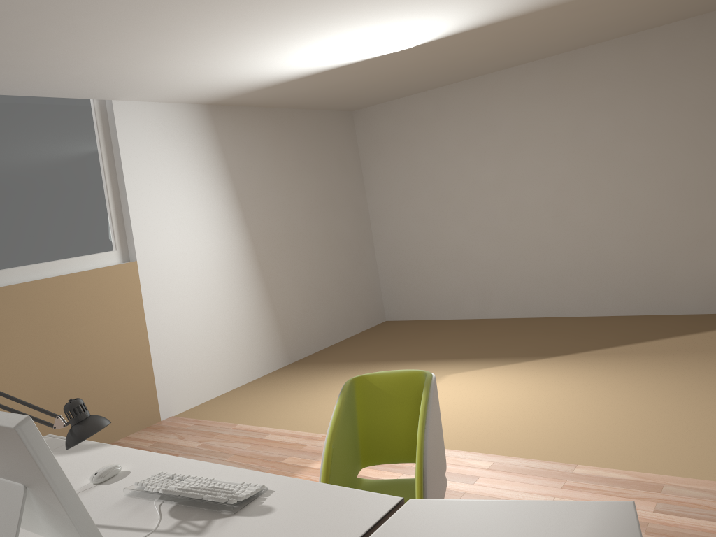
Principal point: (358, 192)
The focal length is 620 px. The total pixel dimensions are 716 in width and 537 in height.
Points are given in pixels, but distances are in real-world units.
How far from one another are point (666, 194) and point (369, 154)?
3.33m

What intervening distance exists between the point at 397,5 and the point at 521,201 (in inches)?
131

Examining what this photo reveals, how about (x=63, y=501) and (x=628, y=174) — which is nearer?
(x=63, y=501)

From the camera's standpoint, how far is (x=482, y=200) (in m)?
6.73

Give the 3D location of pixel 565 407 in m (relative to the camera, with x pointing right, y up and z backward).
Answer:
(1.30, -1.35, -3.86)

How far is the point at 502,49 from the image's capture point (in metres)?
5.50

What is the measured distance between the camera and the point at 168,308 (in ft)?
16.9

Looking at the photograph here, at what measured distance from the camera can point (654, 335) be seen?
5.13 metres

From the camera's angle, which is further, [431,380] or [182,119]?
[182,119]

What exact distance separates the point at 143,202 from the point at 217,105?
4.26 ft

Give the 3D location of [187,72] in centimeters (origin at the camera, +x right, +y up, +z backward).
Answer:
(-125, 88, -452)

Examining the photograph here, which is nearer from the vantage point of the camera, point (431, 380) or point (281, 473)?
point (431, 380)

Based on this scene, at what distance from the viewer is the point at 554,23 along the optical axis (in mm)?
4836

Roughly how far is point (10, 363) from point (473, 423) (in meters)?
3.08

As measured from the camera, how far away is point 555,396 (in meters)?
4.09

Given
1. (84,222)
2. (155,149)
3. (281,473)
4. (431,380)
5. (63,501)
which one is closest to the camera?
(63,501)

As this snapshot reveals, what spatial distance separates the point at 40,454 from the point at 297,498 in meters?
0.69

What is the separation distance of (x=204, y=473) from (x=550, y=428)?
2.33 m

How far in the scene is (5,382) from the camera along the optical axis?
4079 mm

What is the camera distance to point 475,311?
271 inches

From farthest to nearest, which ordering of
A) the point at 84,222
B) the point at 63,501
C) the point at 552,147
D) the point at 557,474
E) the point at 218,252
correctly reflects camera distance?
the point at 552,147
the point at 218,252
the point at 84,222
the point at 557,474
the point at 63,501

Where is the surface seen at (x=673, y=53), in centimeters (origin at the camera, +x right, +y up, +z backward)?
(284, 125, -553)

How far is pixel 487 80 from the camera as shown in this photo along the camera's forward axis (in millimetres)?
6595
